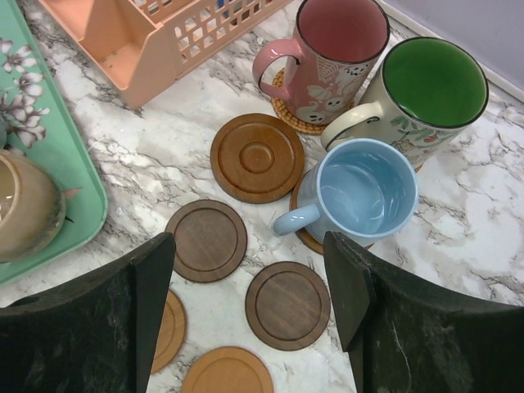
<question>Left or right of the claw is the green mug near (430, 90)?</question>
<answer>Right</answer>
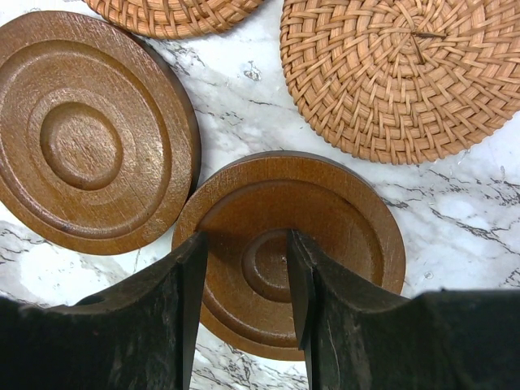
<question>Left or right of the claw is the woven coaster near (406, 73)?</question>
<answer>Right</answer>
